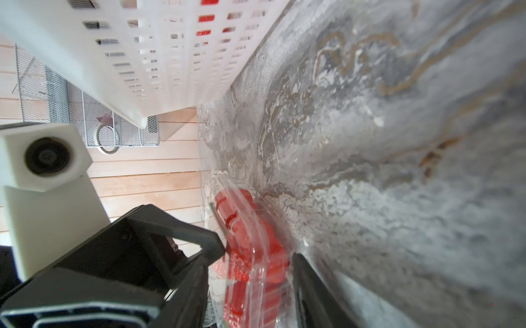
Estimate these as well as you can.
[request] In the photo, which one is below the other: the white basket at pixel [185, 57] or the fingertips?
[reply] the fingertips
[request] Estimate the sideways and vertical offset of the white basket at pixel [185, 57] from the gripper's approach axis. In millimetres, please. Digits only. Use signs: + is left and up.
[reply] +45, +91
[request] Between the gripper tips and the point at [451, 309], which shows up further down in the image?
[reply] the point at [451, 309]
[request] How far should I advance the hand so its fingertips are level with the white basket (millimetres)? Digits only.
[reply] 74
